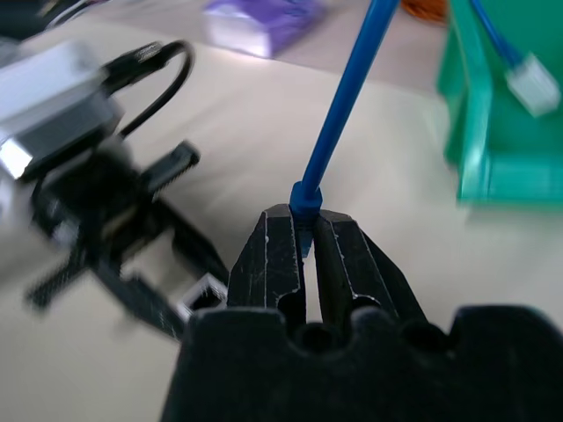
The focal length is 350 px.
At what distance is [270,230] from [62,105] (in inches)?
3.74

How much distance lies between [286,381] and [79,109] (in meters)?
0.128

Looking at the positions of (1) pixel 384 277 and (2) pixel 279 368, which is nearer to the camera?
(2) pixel 279 368

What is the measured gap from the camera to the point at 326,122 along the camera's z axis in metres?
0.081

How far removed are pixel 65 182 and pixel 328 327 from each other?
144 millimetres

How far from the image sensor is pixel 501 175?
182mm

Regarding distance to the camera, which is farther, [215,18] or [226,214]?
[215,18]

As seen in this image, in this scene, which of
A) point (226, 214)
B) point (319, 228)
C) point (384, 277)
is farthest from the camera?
point (226, 214)

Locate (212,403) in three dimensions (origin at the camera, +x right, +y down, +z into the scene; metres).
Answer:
(-0.009, 0.025, 0.045)

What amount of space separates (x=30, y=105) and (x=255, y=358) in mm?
115

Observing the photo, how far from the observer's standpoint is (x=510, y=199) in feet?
0.612

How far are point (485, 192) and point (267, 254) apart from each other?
0.161 meters

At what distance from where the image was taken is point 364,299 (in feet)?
0.216

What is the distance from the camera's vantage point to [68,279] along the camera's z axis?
155 millimetres

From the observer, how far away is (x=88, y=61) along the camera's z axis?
0.125 m

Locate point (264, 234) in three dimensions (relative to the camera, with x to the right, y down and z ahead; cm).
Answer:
(-0.3, 0.5, 8.2)

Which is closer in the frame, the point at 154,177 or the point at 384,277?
the point at 384,277

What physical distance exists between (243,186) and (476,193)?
155 millimetres

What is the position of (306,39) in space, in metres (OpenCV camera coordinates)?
(0.034, -0.208, 0.419)

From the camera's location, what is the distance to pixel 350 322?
0.064 m

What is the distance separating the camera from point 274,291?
0.065 m

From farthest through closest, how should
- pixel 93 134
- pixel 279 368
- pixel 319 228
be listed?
1. pixel 93 134
2. pixel 319 228
3. pixel 279 368

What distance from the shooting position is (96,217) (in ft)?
0.503
